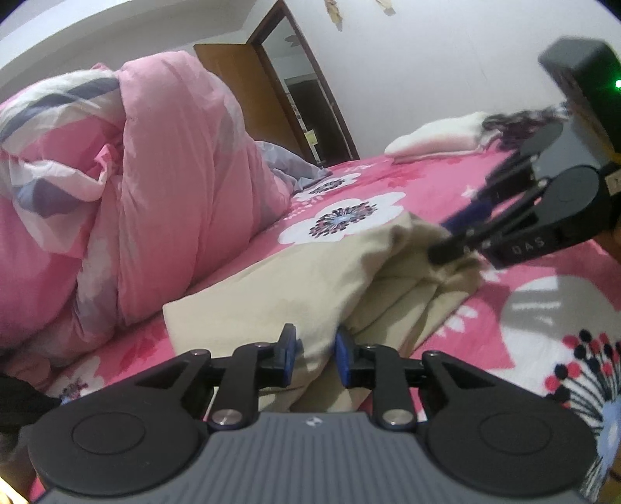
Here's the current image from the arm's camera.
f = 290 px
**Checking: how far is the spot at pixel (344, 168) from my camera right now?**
1.14 m

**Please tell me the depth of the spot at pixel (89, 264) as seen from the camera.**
0.36 m

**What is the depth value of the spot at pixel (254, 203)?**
0.64 m

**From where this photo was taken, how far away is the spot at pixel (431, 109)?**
1.44 m

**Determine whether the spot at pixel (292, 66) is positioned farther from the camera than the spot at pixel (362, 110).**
yes

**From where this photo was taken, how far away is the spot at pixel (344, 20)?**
1.47 m

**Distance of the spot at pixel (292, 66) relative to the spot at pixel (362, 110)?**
1.15 m

